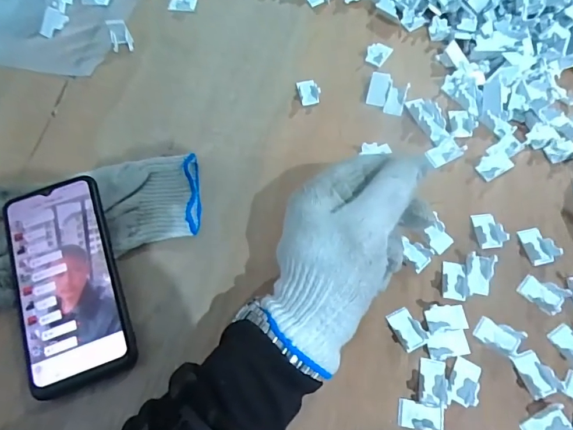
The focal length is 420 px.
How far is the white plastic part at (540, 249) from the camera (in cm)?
33.3
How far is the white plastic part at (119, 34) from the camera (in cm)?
44.0
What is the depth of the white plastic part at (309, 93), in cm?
40.9
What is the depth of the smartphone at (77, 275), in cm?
32.6
